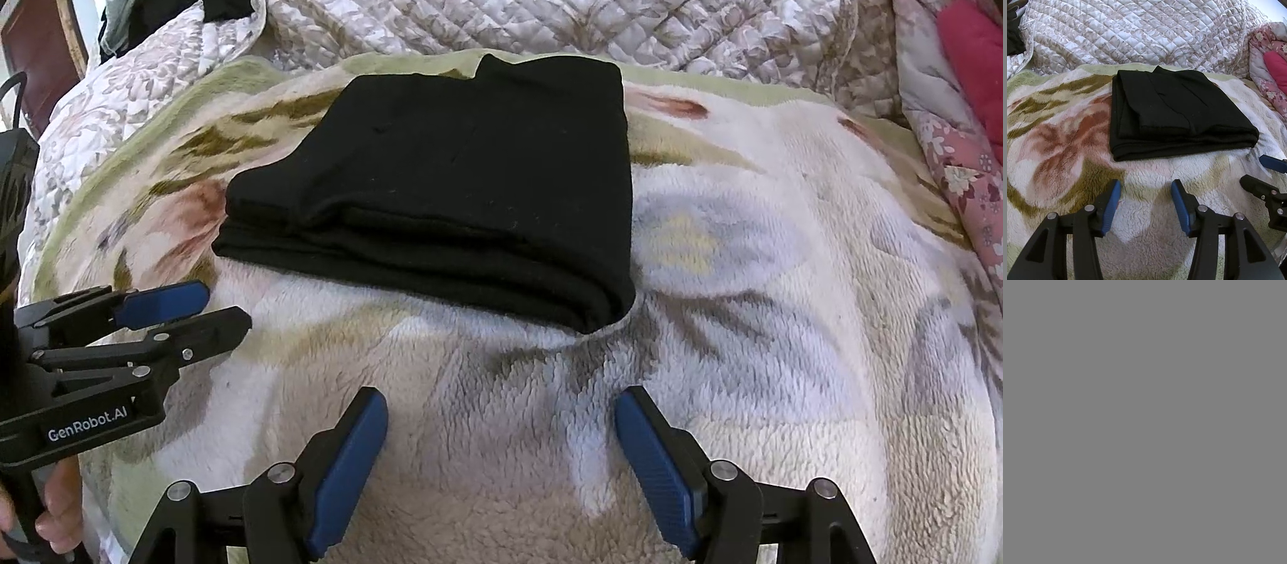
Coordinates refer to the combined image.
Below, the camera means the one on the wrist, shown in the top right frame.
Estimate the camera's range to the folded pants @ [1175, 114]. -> 13.6 centimeters
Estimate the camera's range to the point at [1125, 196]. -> 10.9 centimeters
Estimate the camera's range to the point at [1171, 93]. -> 19.0 centimeters
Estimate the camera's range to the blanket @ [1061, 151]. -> 14.8 centimeters
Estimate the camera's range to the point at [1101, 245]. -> 7.7 centimeters
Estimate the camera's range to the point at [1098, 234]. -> 5.8 centimeters
